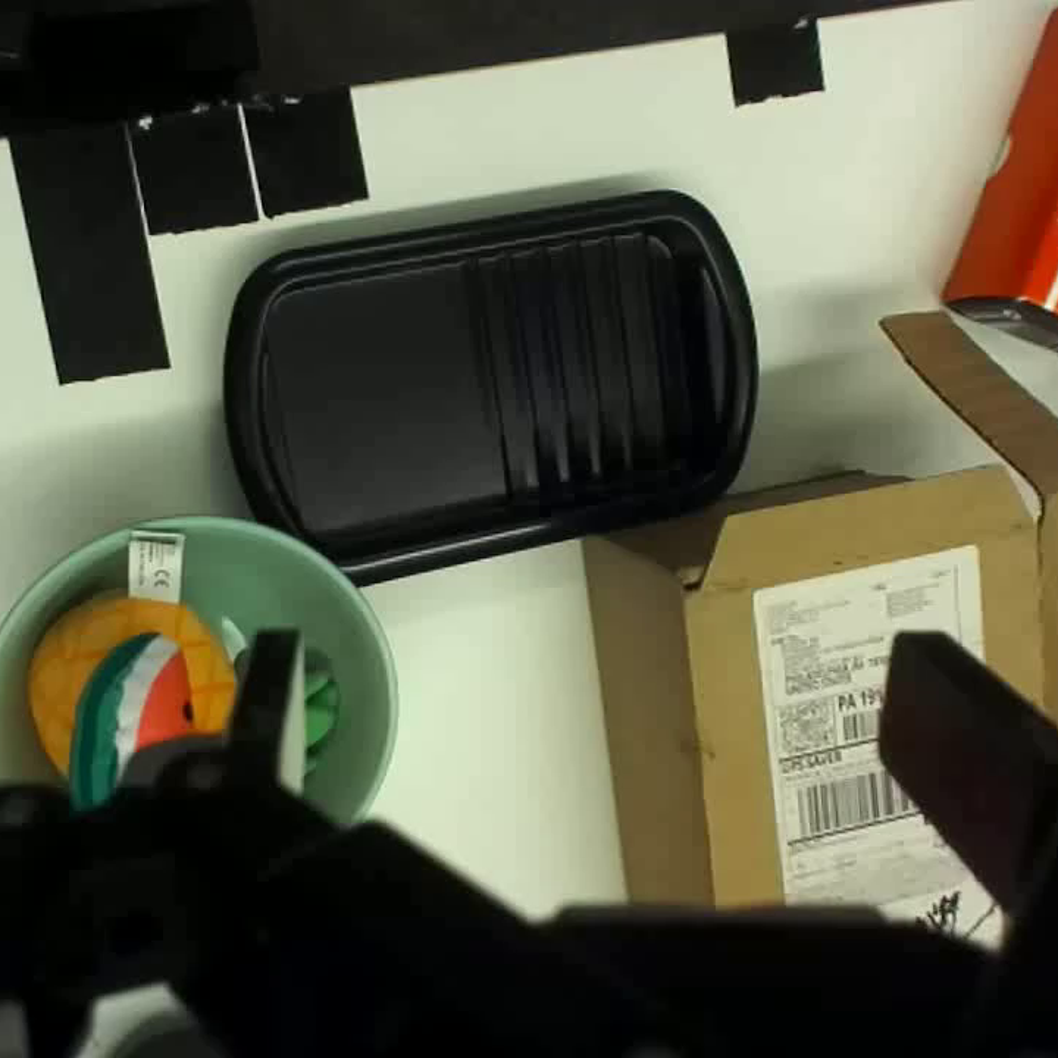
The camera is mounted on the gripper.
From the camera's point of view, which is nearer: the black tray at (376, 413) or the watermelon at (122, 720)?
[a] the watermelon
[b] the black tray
[a]

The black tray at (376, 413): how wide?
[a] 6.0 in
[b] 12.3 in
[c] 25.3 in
[a]

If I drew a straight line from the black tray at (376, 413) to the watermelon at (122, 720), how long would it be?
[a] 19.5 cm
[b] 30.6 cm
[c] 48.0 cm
[a]

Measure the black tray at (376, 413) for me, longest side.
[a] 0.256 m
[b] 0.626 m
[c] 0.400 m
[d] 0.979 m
[a]

